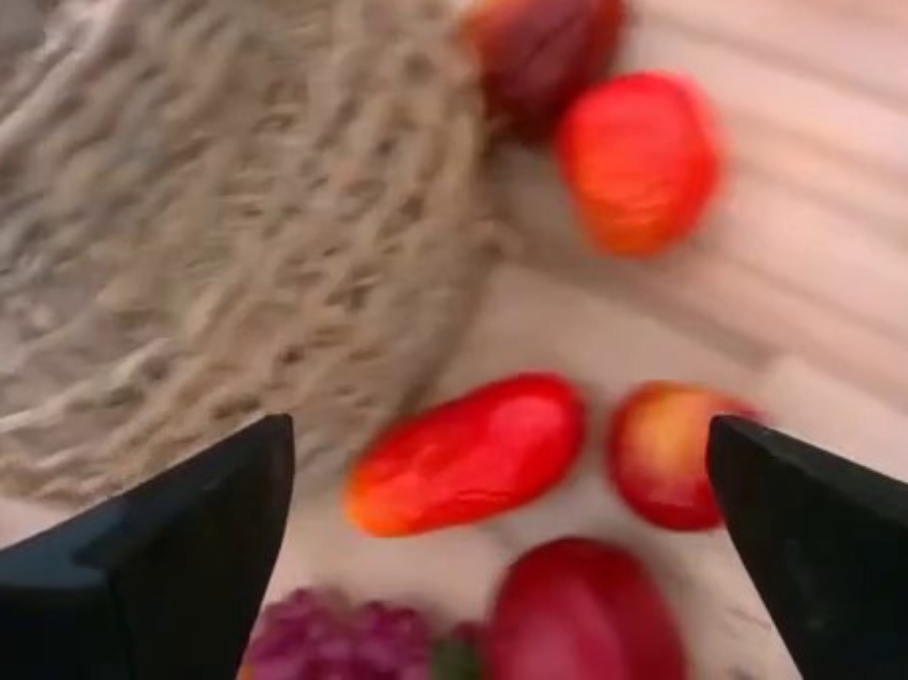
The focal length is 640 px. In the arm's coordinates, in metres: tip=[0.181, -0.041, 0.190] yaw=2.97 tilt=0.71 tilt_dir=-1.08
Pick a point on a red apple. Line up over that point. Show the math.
Red apple: at (659, 435)
Spot straight below the gripper: (663, 441)
Gap right in the picture: about -0.001 m
Gap up in the picture: about 0.002 m
Picture right, in the arm's axes = (cos(yaw), sin(yaw)) = (cos(2.97), sin(2.97)) = (-0.985, 0.171)
Picture up, in the arm's axes = (-sin(yaw), cos(yaw)) = (-0.171, -0.985)
Move = gap right * picture right + gap up * picture up = -0.001 * (-0.985, 0.171) + 0.002 * (-0.171, -0.985) = (0.001, -0.002) m
Goal = tip + move = (0.181, -0.041) + (0.001, -0.002) = (0.182, -0.043) m
Length of the move = sqrt(0.001^2 + (-0.002)^2) = 0.002 m
Lined up before moving (within 0.02 m)? 0.002 < 0.02, so yes
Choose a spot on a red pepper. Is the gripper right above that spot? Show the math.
Red pepper: at (469, 459)
Spot straight below the gripper: (663, 441)
Gap right in the picture: about -0.078 m
Gap up in the picture: about -0.007 m
Picture right, in the arm's axes = (cos(yaw), sin(yaw)) = (cos(2.97), sin(2.97)) = (-0.985, 0.171)
Picture up, in the arm's axes = (-sin(yaw), cos(yaw)) = (-0.171, -0.985)
Move = gap right * picture right + gap up * picture up = -0.078 * (-0.985, 0.171) + (-0.007) * (-0.171, -0.985) = (0.078, -0.006) m
Goal = tip + move = (0.181, -0.041) + (0.078, -0.006) = (0.259, -0.047) m
Length of the move = sqrt(0.078^2 + (-0.006)^2) = 0.078 m
Lined up (within 0.02 m)? 0.078 >= 0.02, so no
